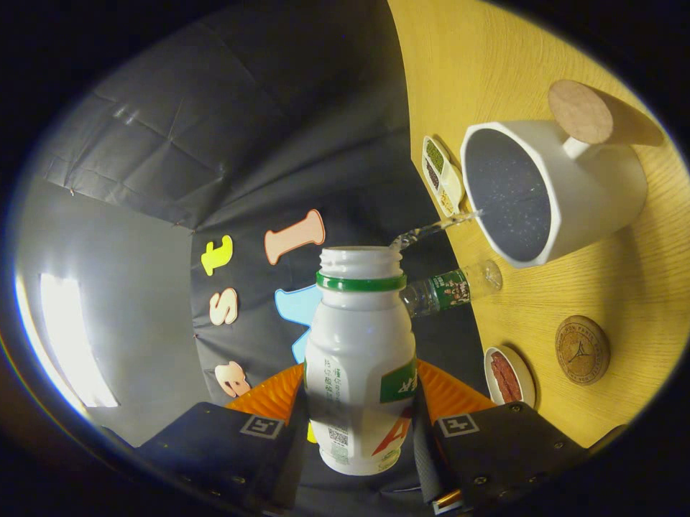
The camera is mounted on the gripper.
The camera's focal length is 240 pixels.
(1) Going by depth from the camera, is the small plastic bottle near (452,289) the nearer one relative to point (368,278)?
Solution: No.
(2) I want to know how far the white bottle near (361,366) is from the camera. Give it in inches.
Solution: 3.4 inches.
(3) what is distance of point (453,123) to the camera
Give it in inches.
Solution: 12.2 inches.
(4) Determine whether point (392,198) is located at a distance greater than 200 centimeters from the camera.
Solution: No.
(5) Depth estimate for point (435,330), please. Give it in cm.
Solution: 64.5 centimeters.
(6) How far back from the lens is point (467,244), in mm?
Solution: 507 millimeters.
